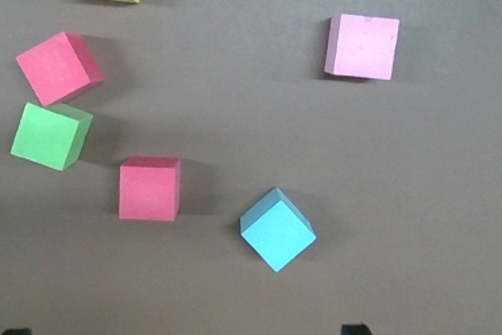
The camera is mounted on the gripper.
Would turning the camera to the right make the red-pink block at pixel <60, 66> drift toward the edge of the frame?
yes
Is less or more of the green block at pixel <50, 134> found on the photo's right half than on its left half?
less
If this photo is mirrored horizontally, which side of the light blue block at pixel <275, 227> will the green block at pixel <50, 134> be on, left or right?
right
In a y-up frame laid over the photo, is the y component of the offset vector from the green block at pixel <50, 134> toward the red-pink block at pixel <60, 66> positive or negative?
positive
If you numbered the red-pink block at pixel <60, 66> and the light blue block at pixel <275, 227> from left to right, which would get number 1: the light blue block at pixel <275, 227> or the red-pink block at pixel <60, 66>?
the red-pink block
